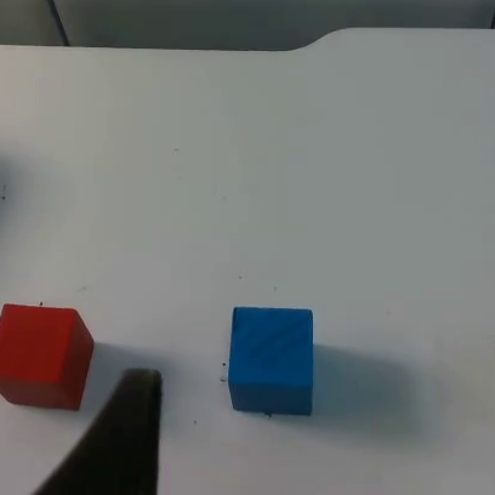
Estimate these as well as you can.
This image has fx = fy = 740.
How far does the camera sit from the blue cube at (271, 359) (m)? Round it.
approximately 0.43 m
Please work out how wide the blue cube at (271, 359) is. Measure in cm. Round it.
approximately 5 cm
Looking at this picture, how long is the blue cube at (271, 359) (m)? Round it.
approximately 0.07 m
